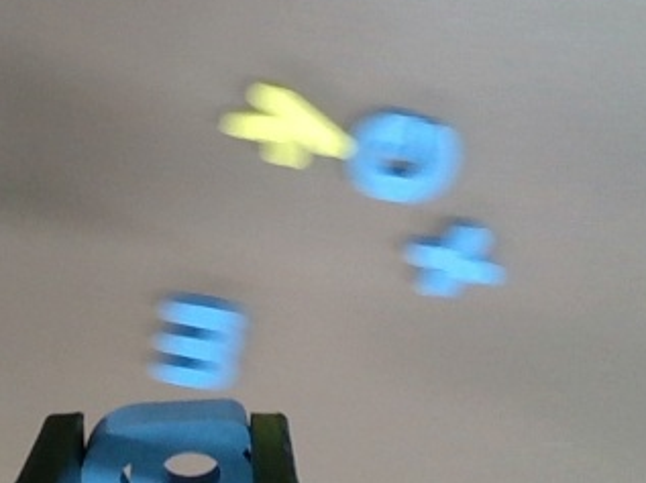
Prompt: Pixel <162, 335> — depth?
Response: It's about 29.8 cm away.

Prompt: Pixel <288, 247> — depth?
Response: It's about 28.6 cm away.

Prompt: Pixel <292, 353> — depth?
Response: It's about 30.7 cm away.

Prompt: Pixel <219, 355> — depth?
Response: It's about 29.8 cm away.

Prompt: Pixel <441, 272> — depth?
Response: It's about 29.2 cm away.

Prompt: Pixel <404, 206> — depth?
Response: It's about 28.3 cm away.

